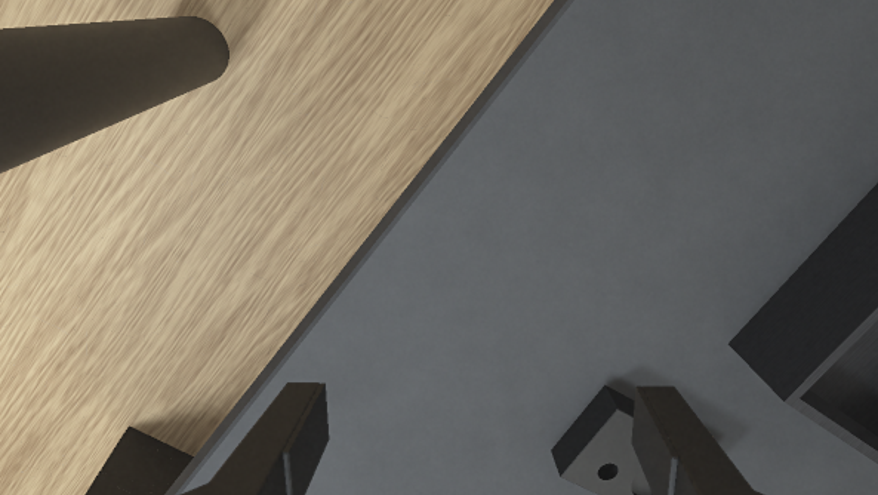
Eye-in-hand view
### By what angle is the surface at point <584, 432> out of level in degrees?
90

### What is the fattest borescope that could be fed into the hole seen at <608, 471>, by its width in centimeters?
1.2

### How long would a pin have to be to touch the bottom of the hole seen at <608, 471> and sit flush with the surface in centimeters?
0.9

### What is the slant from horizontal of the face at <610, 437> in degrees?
0

